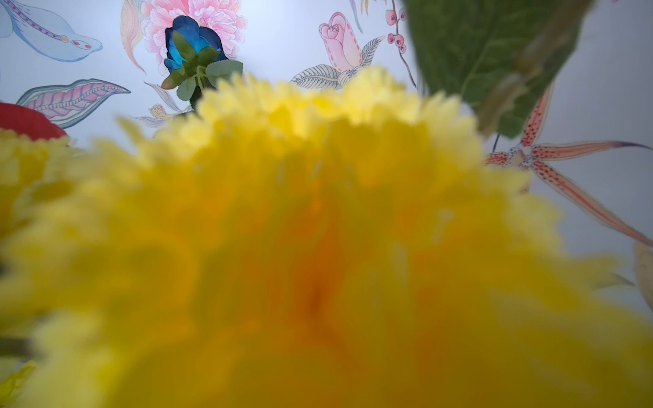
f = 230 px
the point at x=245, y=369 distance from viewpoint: 4.2cm.
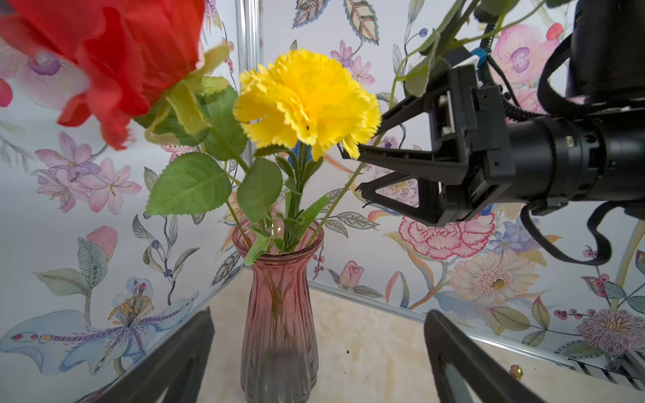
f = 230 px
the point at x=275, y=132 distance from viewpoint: 10.4cm.
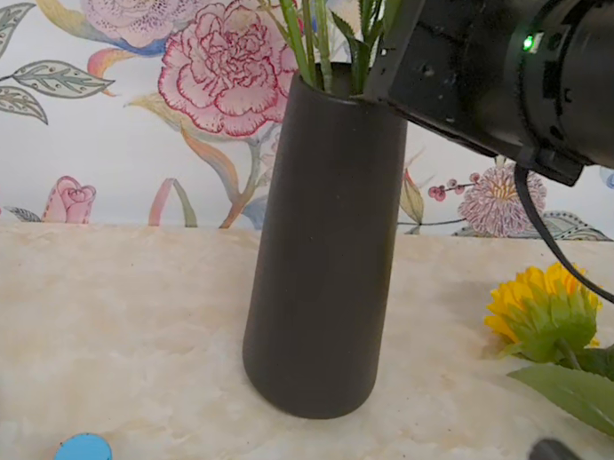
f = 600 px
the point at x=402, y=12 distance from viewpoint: 23.9cm.
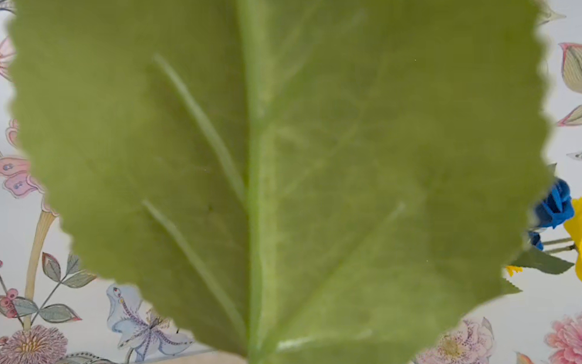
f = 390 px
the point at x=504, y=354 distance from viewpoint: 59.7cm.
